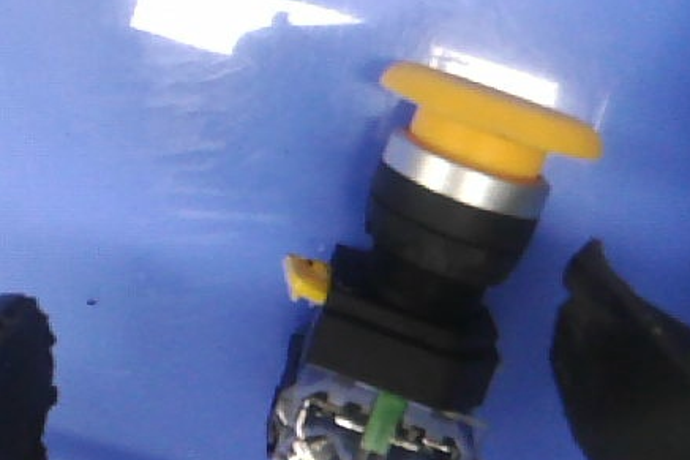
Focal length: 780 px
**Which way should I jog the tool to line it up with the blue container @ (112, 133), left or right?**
left

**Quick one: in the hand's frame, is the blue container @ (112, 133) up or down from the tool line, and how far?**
up: 2.2 centimeters

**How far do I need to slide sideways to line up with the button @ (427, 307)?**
right: 2.2 centimeters

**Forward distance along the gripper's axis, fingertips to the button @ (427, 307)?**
2.0 centimeters

